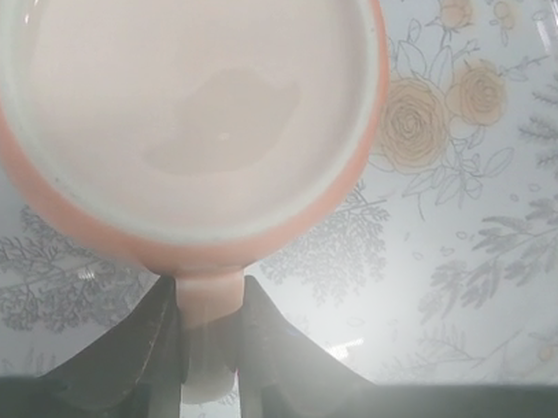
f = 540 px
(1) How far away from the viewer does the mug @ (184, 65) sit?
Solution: 0.095 m.
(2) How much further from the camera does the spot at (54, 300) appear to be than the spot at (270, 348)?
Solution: 0.082 m.
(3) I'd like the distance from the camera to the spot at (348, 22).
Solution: 0.108 m.
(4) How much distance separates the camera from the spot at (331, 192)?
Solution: 0.104 m.
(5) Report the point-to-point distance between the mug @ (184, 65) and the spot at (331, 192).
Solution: 0.036 m.
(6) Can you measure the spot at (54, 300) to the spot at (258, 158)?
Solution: 0.111 m.
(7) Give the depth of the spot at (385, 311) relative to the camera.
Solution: 0.227 m.
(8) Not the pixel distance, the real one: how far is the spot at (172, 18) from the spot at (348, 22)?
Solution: 0.035 m.
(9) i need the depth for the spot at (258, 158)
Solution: 0.098 m.
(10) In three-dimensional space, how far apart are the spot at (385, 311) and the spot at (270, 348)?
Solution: 0.145 m.
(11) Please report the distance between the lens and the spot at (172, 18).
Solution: 0.096 m.
